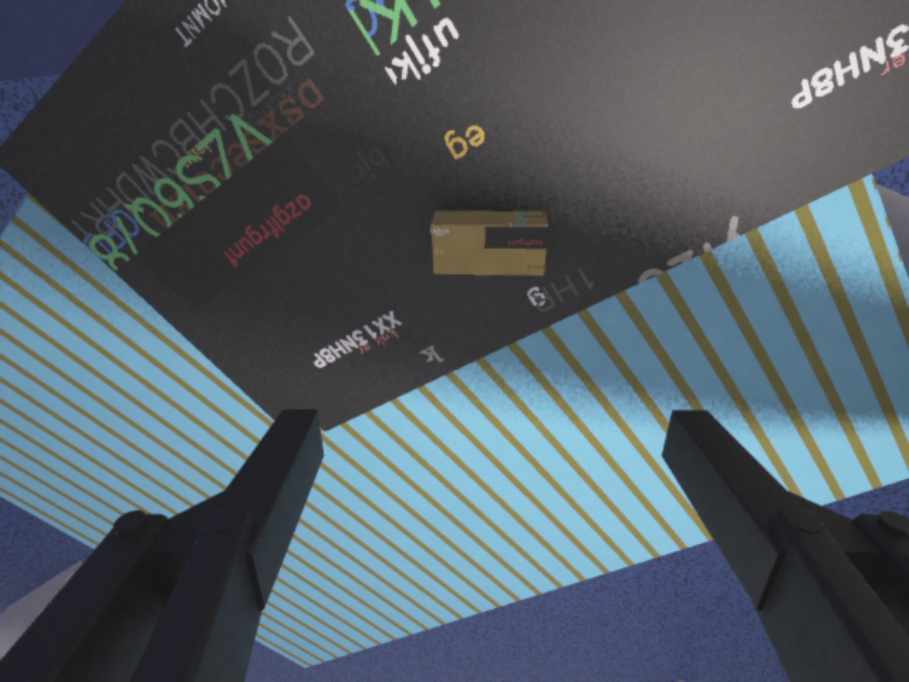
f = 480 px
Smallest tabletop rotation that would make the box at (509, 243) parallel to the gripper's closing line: 2°
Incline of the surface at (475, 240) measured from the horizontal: 0°
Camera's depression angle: 56°
